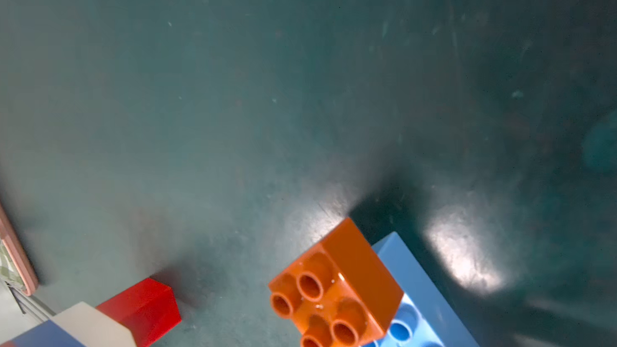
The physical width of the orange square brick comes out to 0.035 m.
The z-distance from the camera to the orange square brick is 0.085 m.
